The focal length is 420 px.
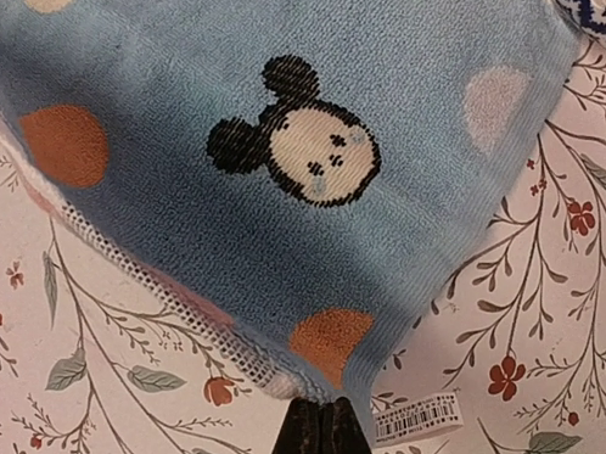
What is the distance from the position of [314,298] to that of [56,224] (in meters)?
0.11

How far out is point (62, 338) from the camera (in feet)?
0.49

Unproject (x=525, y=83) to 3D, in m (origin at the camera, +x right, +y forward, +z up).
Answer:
(0.092, 0.148, 0.059)

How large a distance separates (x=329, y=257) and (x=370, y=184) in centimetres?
3.0

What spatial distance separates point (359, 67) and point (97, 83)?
4.10 inches

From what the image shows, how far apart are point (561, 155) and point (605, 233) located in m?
0.04

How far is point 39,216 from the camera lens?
0.15m

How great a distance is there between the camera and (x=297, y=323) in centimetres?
14.8

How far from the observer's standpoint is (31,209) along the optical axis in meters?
0.15

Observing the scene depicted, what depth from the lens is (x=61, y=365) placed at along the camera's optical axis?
14.9 cm

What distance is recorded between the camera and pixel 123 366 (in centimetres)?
14.9

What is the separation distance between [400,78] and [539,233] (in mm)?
84

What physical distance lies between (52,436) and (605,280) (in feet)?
0.84

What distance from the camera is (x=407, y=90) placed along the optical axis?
14.7 centimetres

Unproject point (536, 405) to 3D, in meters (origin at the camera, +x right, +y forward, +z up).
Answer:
(0.101, 0.150, -0.080)

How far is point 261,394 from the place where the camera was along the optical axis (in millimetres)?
149

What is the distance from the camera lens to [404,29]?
0.15 m

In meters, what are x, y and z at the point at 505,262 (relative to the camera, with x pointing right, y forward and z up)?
(0.079, 0.150, -0.015)
